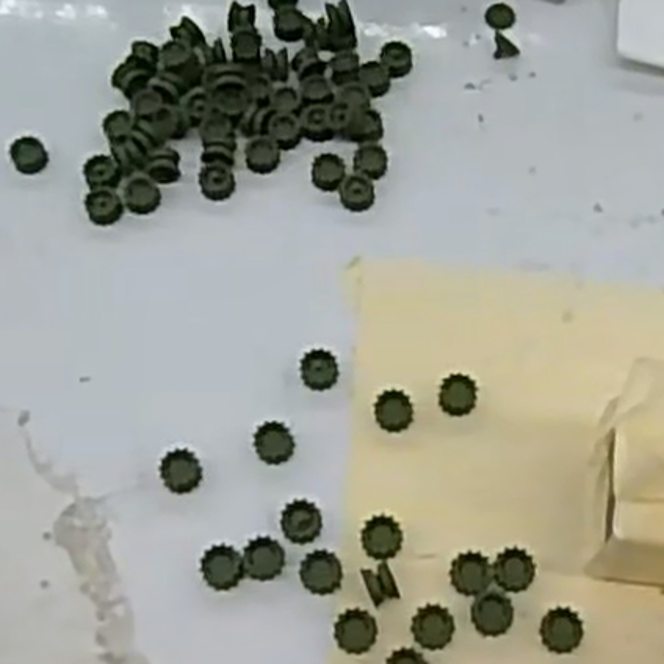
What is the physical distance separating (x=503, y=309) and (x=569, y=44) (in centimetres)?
8.1

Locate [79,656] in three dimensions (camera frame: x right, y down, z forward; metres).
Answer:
(-0.051, 0.066, 0.252)

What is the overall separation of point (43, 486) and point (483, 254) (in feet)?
0.375

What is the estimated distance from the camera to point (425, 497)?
0.260 metres

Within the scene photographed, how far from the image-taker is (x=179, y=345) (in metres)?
0.281

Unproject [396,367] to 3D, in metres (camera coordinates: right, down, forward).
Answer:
(0.015, 0.008, 0.273)

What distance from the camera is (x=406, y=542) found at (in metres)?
0.255

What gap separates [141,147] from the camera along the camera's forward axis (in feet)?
0.972

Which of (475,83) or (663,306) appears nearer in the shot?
(663,306)

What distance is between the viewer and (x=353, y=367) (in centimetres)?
27.4

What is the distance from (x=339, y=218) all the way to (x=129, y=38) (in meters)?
0.078

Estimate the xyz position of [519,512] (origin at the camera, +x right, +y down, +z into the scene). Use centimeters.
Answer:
(4.1, 4.0, 25.8)

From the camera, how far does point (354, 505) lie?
25.8 cm

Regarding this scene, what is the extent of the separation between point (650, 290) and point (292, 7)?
0.125m

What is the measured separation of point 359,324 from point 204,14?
0.325ft

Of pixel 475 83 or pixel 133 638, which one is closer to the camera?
pixel 133 638

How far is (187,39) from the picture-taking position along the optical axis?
30.9 cm

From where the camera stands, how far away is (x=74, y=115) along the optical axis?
0.305m

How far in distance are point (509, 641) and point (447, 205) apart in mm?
106

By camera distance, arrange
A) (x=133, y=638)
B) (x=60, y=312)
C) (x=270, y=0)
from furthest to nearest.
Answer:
(x=270, y=0)
(x=60, y=312)
(x=133, y=638)

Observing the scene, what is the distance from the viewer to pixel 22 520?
0.264m

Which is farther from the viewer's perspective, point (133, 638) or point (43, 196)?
point (43, 196)

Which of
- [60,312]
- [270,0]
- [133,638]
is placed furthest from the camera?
[270,0]
